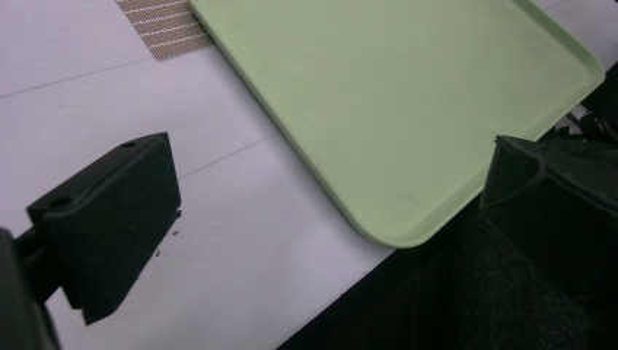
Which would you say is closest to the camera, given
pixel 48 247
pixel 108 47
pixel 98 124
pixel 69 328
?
pixel 48 247

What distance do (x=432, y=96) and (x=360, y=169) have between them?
0.357 ft

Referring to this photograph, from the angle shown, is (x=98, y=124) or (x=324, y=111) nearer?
(x=98, y=124)

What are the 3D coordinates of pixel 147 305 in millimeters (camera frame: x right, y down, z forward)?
(-77, 63, 151)

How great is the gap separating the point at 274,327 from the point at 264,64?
179mm

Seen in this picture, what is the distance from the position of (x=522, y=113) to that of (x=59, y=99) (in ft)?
1.194

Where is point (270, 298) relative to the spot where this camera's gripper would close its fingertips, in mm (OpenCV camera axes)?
(-25, 70, 59)

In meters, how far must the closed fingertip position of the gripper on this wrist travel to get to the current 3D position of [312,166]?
0.096

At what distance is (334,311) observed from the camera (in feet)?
0.587

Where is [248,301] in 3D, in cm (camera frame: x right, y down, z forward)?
(-3.1, 6.5, 16.4)

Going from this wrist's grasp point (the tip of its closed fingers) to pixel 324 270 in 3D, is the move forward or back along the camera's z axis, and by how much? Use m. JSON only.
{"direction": "forward", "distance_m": 0.074}

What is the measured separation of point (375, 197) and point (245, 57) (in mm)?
140

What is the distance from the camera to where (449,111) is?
268 mm

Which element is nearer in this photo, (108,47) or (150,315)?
(150,315)

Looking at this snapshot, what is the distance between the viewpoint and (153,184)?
0.261 feet

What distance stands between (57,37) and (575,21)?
22.22 inches

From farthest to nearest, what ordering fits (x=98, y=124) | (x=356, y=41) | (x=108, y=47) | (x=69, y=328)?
(x=356, y=41) → (x=108, y=47) → (x=98, y=124) → (x=69, y=328)

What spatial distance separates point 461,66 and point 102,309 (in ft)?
1.081

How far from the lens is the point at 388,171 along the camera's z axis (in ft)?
0.729

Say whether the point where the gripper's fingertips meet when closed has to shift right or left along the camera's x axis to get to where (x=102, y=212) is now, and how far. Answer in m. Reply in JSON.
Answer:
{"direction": "left", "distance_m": 0.046}

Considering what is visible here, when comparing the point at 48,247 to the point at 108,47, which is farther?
the point at 108,47

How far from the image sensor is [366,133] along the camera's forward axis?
0.763 feet

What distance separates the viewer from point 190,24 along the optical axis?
242 millimetres

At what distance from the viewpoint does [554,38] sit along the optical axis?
0.370 metres

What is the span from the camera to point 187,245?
0.552 feet

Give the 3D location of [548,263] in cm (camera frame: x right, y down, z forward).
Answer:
(5.1, 1.9, 6.7)

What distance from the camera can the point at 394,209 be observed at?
0.686 ft
